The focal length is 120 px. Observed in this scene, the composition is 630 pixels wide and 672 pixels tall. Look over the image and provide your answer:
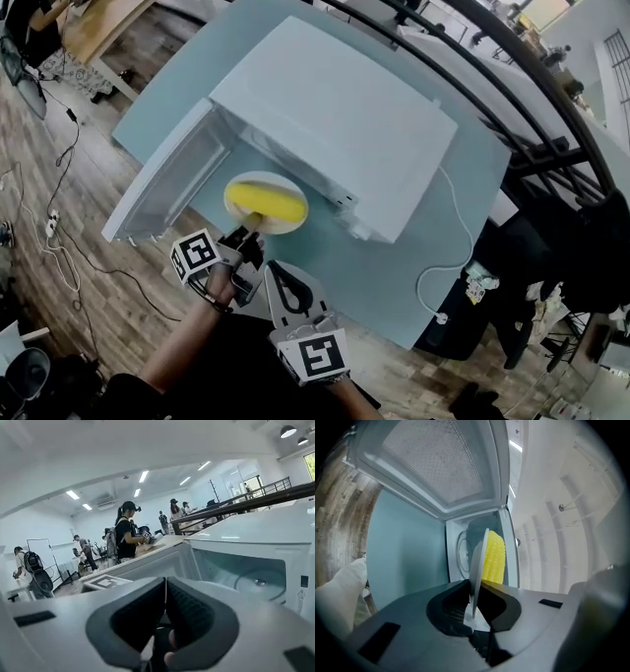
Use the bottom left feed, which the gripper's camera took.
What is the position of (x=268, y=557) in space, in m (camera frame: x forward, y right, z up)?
(0.166, 0.179, -0.028)

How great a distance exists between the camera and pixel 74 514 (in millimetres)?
4696

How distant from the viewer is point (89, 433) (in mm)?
1663

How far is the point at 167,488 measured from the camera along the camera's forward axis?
15.009 ft

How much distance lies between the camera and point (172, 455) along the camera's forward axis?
221.1cm

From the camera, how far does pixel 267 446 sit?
2.98 m

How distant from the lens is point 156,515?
476.1 centimetres

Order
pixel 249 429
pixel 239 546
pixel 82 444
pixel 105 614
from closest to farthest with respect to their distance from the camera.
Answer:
pixel 105 614 → pixel 239 546 → pixel 82 444 → pixel 249 429

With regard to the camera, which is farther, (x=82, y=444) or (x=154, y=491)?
(x=154, y=491)

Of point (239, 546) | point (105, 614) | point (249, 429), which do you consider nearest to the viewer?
point (105, 614)

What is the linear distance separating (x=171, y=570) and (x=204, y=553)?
13.8cm

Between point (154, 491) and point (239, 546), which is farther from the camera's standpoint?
point (154, 491)

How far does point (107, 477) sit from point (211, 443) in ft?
9.16

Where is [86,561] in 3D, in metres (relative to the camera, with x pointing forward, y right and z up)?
(4.469, -2.621, -0.650)

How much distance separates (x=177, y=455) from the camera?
2.24 m

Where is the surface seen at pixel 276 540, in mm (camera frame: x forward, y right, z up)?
(147, 181, -2)

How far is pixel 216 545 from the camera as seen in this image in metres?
0.28

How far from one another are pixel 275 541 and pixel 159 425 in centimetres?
326.1

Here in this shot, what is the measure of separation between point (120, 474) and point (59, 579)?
409.0 cm

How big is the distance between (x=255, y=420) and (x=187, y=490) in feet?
12.46

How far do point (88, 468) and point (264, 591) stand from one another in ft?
8.64

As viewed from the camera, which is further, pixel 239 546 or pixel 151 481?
pixel 151 481

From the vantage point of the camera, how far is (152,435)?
2.01 meters
